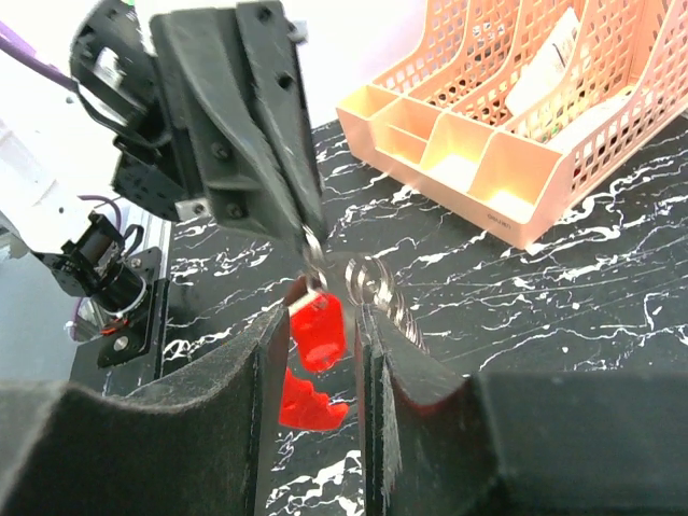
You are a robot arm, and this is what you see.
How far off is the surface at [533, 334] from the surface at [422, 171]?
23.7 cm.

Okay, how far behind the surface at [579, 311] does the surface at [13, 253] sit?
39.7 cm.

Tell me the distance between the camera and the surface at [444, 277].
46.5 cm.

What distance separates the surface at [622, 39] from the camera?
51.6 cm.

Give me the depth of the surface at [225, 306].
53.5 cm.

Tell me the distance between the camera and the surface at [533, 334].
39.2 cm.

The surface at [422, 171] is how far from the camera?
52.7 cm.

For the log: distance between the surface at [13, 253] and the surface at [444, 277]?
80.3 cm.

